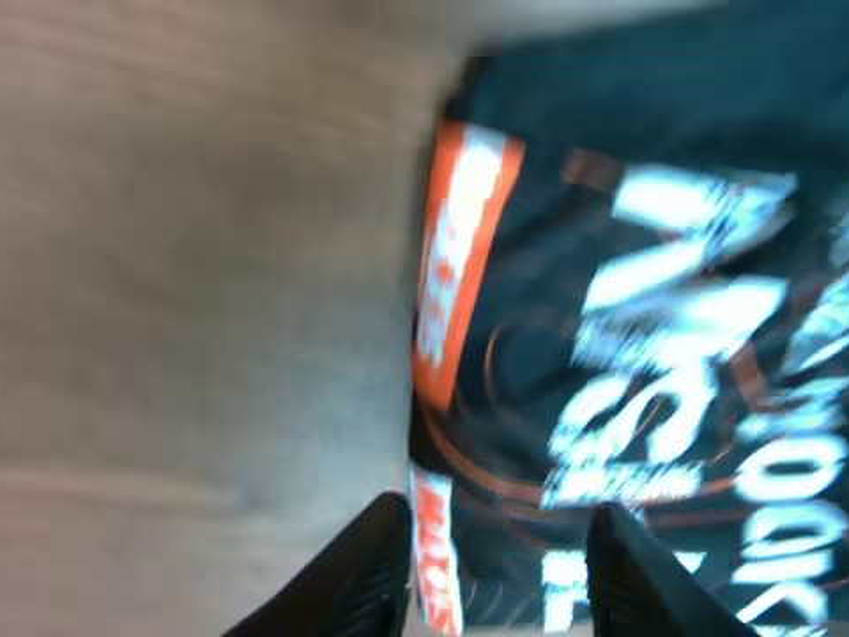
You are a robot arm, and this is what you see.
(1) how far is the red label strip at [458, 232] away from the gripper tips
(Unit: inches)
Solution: roughly 3.3 inches
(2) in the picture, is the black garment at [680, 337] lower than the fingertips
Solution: No.
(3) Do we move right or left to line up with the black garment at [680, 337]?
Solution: Right, no doubt.
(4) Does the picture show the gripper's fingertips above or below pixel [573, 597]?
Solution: In the picture, the gripper's fingertips are above pixel [573, 597].
